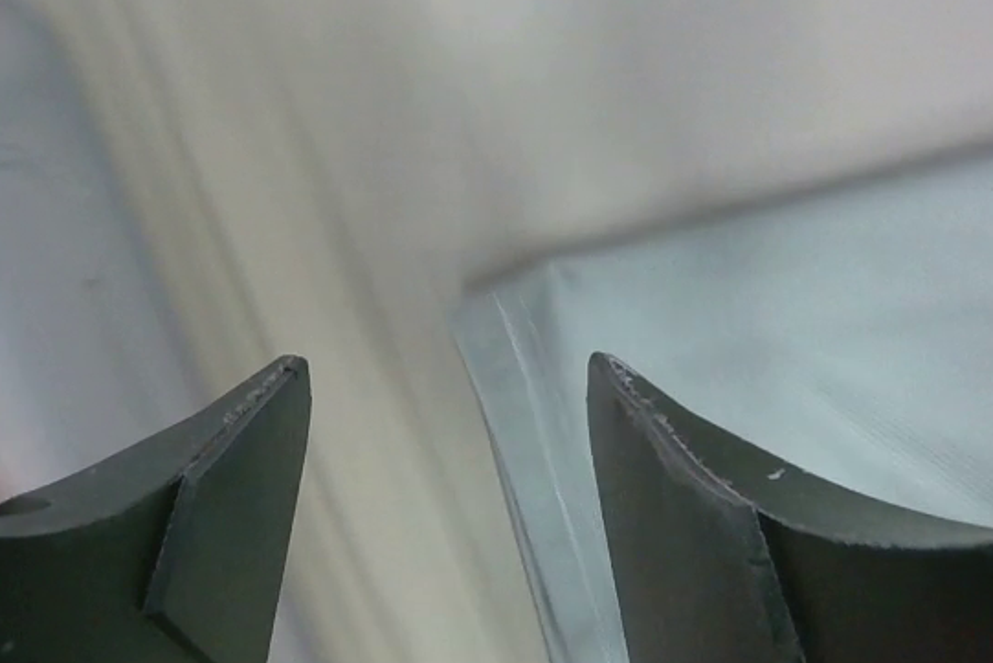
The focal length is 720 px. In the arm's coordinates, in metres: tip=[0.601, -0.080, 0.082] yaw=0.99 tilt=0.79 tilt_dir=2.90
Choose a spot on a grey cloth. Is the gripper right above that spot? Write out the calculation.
Grey cloth: at (837, 325)
Going straight down, the gripper lands at: (510, 322)
Gap right in the image: about 0.082 m
Gap up in the image: about 0.004 m
Image right, in the arm's axes = (cos(yaw), sin(yaw)) = (cos(0.99), sin(0.99)) = (0.549, 0.836)
Image up, in the arm's axes = (-sin(yaw), cos(yaw)) = (-0.836, 0.549)
Move = gap right * image right + gap up * image up = 0.082 * (0.549, 0.836) + 0.004 * (-0.836, 0.549) = (0.042, 0.071) m
New position = tip + move = (0.601, -0.080) + (0.042, 0.071) = (0.643, -0.009) m
Length of the move = sqrt(0.042^2 + 0.071^2) = 0.082 m
Lined up (within 0.02 m)? 0.082 >= 0.02, so no
